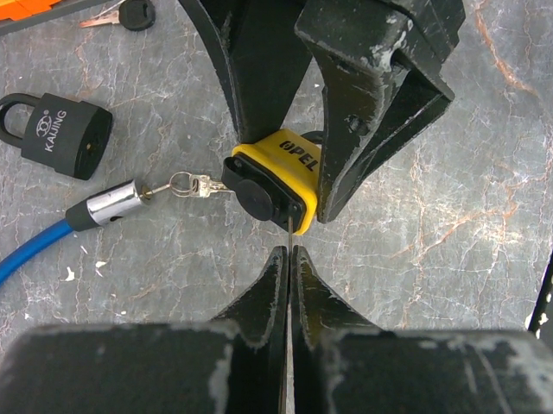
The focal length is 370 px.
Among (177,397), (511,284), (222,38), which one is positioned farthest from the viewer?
(511,284)

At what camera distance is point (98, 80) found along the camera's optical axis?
0.31 meters

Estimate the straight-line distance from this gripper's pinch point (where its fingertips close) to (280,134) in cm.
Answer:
6.8

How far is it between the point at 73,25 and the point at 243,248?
0.759 ft

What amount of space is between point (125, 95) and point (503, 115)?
303mm

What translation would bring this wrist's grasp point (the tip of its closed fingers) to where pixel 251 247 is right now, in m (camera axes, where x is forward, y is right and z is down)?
(0.143, -0.025, 0.013)

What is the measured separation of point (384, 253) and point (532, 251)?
11.5cm

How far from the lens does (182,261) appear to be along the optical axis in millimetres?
295

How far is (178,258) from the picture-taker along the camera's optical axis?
0.30 meters

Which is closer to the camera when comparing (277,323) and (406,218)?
(277,323)

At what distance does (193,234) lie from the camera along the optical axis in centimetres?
29.6

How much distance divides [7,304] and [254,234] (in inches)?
7.96

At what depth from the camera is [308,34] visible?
3.11 inches

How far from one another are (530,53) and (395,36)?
0.973 ft

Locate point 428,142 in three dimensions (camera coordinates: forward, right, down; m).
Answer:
(0.289, 0.120, -0.051)

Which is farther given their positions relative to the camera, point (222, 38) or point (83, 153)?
point (83, 153)

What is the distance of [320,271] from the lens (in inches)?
11.34

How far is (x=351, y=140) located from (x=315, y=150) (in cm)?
6.2

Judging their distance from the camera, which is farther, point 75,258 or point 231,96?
point 75,258

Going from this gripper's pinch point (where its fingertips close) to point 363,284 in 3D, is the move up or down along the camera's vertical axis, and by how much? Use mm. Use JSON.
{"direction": "down", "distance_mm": 41}

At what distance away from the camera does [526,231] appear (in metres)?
0.28

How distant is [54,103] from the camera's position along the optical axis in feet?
0.94

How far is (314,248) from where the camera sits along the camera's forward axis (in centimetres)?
29.0

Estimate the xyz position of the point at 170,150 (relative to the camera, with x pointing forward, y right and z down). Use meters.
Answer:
(0.302, -0.084, -0.045)

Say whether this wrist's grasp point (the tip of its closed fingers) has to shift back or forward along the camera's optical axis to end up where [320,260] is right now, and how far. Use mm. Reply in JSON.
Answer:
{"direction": "forward", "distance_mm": 140}

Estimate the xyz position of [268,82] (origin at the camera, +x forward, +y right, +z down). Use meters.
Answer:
(0.163, -0.003, -0.054)

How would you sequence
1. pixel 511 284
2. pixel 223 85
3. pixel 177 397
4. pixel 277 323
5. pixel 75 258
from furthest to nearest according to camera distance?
pixel 75 258 → pixel 511 284 → pixel 223 85 → pixel 277 323 → pixel 177 397
